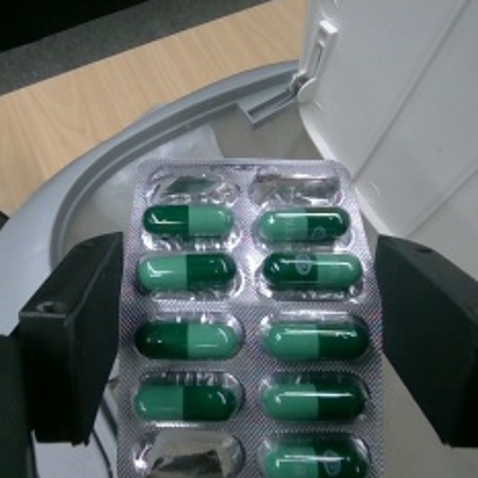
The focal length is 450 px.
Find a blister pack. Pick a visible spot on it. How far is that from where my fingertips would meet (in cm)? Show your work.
Where the fingertips would meet: pixel (239, 257), depth ≈ 11.2 cm
Blister pack: pixel (249, 392), depth ≈ 8.1 cm
Forward = object depth − fingertip depth = 8.1 − 11.2 = -3.1 cm
Right of the fingertips ≈ -0.1 cm
Down from the fingertips ≈ 2.3 cm
Total distance = √(forward² + right² + down²) = √((-3.1)² + (-0.1)² + 2.3²) = 3.9 cm
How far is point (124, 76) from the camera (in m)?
0.512
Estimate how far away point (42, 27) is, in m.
1.268
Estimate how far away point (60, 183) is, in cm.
16.6
